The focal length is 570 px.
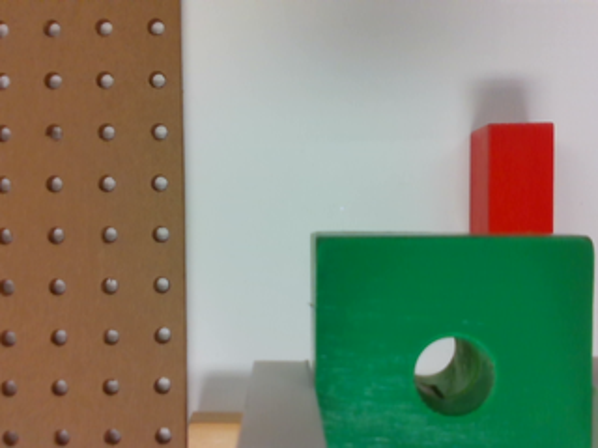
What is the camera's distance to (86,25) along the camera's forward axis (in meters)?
0.283

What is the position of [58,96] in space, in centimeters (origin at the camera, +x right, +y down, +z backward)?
(-11.8, -6.2, -28.4)

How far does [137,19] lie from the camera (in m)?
0.283

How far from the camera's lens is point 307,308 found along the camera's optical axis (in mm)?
290

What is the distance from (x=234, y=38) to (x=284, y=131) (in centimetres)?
5.2

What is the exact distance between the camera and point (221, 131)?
287 mm

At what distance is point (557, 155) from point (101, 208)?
0.228m

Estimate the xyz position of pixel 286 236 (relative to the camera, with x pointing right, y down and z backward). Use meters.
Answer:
(-0.007, 0.007, -0.289)

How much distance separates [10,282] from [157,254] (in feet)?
0.243

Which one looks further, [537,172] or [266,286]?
[266,286]

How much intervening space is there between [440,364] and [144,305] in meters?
0.270

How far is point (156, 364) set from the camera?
0.289 metres

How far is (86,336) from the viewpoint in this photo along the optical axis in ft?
0.945

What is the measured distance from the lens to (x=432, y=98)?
0.939 ft

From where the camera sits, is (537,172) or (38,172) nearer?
(537,172)

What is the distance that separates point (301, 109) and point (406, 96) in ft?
0.172

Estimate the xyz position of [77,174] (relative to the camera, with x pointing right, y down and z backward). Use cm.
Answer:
(-11.0, -2.4, -28.5)

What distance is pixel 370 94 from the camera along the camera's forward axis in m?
0.286

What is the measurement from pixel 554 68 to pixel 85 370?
0.911 feet

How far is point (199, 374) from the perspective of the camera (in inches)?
11.45

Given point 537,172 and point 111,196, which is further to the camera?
point 111,196
